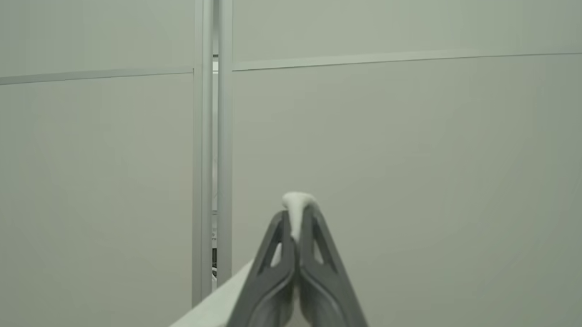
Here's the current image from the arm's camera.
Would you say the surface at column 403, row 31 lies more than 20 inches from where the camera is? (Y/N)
Y
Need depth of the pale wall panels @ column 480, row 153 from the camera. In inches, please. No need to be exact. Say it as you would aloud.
twenty-five inches
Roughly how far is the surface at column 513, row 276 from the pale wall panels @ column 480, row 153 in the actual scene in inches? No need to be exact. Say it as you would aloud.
nine inches
